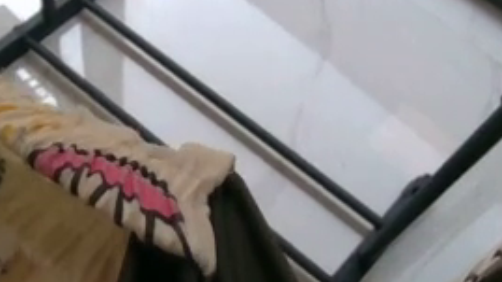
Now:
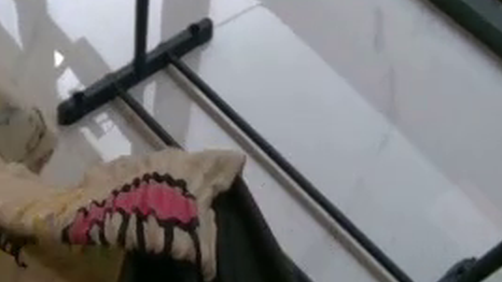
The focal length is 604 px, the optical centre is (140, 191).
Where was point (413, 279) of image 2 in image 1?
[367, 205]
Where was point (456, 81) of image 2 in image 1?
out of view
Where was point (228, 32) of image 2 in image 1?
out of view
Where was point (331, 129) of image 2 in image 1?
[263, 58]
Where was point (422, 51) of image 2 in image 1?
out of view
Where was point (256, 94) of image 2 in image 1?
[179, 30]
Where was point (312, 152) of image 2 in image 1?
[246, 85]
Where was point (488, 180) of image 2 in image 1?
[431, 92]
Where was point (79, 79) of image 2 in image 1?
out of view
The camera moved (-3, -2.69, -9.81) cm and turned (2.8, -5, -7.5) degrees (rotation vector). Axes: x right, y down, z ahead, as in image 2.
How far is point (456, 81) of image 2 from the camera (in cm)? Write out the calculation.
Same point in image 1: out of view, so can't triangulate
Depth by eye ~ 113.8 cm
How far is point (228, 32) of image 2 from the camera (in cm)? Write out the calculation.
Same point in image 1: out of view, so can't triangulate
Depth by eye ~ 124.2 cm
